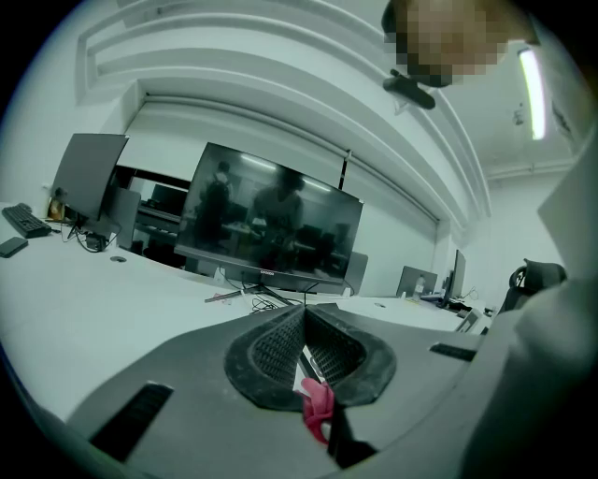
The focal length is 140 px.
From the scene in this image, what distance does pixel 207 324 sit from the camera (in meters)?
0.25

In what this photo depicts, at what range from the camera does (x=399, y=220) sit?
48.20 inches

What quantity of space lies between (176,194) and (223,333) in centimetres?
96.5

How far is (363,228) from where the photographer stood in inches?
42.12

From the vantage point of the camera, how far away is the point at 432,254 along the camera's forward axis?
59.68 inches

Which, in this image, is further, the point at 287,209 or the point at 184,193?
the point at 184,193

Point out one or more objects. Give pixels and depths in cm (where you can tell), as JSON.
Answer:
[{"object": "keyboard", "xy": [22, 221]}, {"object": "large dark monitor", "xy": [271, 229], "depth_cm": 43.5}]

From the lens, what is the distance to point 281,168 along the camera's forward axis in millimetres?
430

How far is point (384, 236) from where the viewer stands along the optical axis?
115.5 centimetres

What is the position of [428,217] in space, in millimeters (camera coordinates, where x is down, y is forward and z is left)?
(-269, 1443, -1629)

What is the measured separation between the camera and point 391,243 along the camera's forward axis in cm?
119.1

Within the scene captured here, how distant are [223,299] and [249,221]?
25.3 centimetres

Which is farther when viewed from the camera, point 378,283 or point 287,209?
point 378,283

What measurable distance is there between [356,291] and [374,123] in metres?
1.17

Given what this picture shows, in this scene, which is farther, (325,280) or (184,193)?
(184,193)

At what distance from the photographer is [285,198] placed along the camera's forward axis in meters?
0.44

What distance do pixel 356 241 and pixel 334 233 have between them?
625 mm

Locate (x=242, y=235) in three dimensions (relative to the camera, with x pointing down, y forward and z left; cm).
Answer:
(-1.0, 40.8, 17.8)
